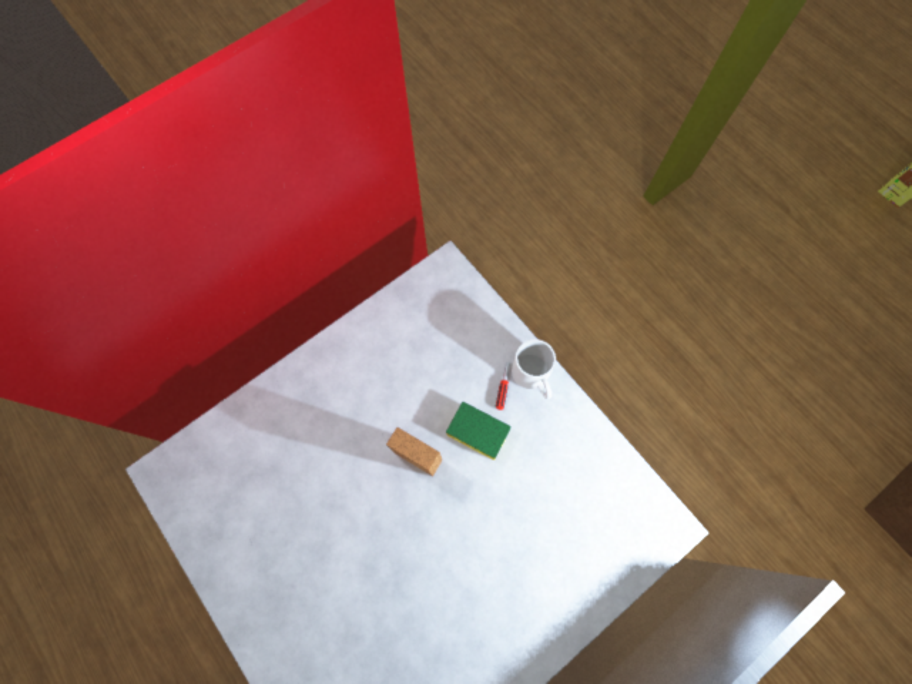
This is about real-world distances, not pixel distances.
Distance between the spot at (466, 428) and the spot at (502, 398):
4 in
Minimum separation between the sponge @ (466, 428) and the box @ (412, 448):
2 in
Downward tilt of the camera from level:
72°
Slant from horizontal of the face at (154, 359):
90°
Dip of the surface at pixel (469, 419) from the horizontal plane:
0°
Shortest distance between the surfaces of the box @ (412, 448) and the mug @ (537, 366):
9 in
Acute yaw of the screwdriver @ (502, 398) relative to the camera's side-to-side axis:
78°
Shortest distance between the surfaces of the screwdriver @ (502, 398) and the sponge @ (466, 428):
1 in
